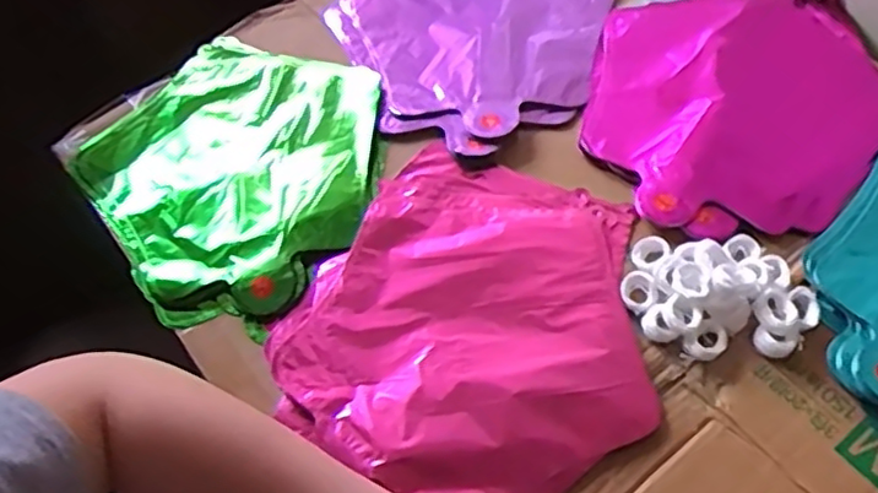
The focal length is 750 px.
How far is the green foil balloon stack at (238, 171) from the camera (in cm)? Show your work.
Opposite edges: (117, 243), (379, 74)
Actual size ≈ 24.5 cm
Apparent size = √((379 - 117)² + (243 - 74)²) = 312 px
Depth = focal length × actual size / apparent size = 750 × 24.5 / 312 = 58.9 cm
